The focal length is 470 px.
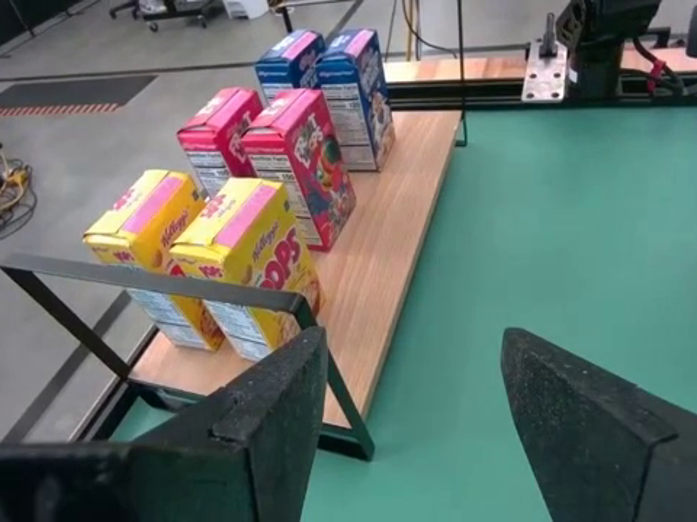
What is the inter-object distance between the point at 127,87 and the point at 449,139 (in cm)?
339.9

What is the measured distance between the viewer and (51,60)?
4.093 metres

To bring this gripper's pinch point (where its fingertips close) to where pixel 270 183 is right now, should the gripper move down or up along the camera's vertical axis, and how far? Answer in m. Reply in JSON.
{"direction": "up", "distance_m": 0.070}

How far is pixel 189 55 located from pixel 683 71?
3555 millimetres

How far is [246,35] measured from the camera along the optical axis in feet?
11.643

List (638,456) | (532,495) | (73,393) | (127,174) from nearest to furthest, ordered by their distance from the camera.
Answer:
(638,456) < (532,495) < (73,393) < (127,174)

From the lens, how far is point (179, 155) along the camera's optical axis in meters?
2.487

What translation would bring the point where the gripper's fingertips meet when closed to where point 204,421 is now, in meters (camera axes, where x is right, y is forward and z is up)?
(-0.036, -0.044, -0.002)

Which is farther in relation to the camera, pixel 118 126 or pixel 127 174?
pixel 118 126

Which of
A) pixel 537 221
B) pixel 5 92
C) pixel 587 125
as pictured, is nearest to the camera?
pixel 537 221

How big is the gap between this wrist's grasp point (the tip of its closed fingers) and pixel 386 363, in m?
0.285

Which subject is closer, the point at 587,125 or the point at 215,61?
the point at 587,125

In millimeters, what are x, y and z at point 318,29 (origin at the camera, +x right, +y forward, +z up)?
(-208, 3376, 1653)

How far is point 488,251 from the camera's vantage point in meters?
0.444

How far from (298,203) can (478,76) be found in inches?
16.38

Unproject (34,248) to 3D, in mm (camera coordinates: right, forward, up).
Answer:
(-1418, 2187, 55)

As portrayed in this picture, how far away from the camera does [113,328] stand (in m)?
1.713

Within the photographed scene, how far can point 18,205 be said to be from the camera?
249.7cm

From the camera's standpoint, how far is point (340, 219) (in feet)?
1.434

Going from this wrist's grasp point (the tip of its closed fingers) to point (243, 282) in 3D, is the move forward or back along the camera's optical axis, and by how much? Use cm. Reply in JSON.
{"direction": "forward", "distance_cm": 17.6}

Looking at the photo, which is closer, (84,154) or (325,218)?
(325,218)

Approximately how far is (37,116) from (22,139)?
315mm

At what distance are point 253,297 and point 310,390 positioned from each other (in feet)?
0.448

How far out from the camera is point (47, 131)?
3075mm

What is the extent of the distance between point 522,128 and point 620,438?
56.6 centimetres

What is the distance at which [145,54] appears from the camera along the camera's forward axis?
12.145ft

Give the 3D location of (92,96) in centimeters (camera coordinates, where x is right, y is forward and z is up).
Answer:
(-176.3, 332.8, 113.7)
